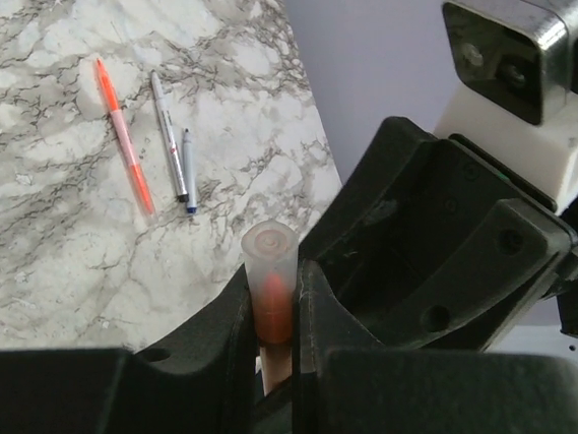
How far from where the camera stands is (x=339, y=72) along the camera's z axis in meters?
0.721

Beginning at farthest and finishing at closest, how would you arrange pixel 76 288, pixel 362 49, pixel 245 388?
1. pixel 362 49
2. pixel 76 288
3. pixel 245 388

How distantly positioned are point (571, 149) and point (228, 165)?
39.9 centimetres

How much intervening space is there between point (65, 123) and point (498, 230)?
1.077 ft

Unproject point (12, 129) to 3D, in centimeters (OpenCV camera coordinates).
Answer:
(-19.3, -6.1, 31.0)

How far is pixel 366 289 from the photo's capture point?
19.2 cm

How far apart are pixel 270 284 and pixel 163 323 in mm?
316

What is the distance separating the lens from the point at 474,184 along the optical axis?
0.503ft

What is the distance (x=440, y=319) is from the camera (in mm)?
142

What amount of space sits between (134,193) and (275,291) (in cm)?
31.1

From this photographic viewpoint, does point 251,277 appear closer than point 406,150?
Yes

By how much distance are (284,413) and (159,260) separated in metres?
0.283

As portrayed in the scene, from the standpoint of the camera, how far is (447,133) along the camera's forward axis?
6.89 inches

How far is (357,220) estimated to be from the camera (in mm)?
166

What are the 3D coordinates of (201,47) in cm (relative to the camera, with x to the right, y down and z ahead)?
(-9.8, -19.2, 49.7)

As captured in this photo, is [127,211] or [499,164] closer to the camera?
[499,164]

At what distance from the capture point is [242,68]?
558 millimetres

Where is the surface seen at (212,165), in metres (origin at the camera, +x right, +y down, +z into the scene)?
(-0.083, -0.057, 0.484)

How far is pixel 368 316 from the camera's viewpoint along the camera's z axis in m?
0.190

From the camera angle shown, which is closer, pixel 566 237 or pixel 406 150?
pixel 566 237

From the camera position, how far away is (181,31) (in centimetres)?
47.3

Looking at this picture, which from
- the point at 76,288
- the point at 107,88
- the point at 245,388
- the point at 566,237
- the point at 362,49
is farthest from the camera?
the point at 362,49

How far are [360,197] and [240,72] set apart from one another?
0.431m
